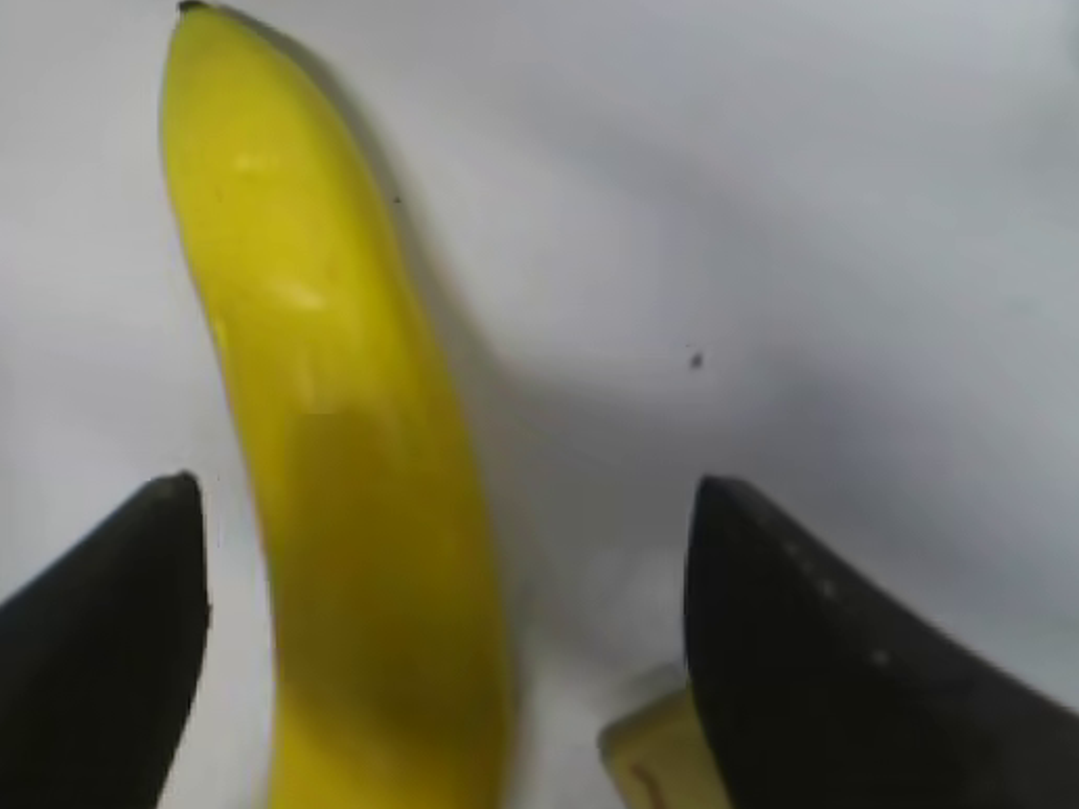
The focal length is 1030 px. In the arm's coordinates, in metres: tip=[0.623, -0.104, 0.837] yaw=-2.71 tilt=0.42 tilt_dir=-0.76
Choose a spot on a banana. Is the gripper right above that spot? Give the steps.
Banana: at (392, 663)
Spot straight below the gripper: (475, 512)
Offset right in the picture ≈ -0.011 m
Offset up in the picture ≈ -0.021 m
Picture right, in the arm's axes = (cos(yaw), sin(yaw)) = (cos(-2.71), sin(-2.71)) = (-0.908, -0.418)
Picture up, in the arm's axes = (-sin(yaw), cos(yaw)) = (0.418, -0.908)
Move = offset right × picture right + offset up × picture up = -0.011 × (-0.908, -0.418) + (-0.021) × (0.418, -0.908) = (0.001, 0.024) m
Goal = tip + move = (0.623, -0.104) + (0.001, 0.024) = (0.624, -0.080) m
Distance to move = √(0.001² + 0.024²) = 0.024 m
Lined up (within 0.02 m)? 0.024 ≥ 0.02, so no
